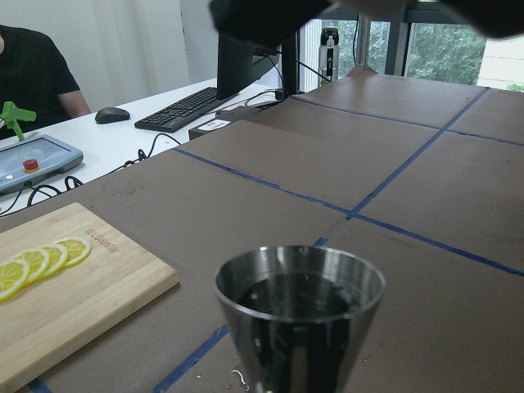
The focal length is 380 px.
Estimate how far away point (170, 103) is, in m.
1.380
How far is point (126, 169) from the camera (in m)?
0.684
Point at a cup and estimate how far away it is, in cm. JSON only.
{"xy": [299, 304], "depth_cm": 13.0}
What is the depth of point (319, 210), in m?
0.545
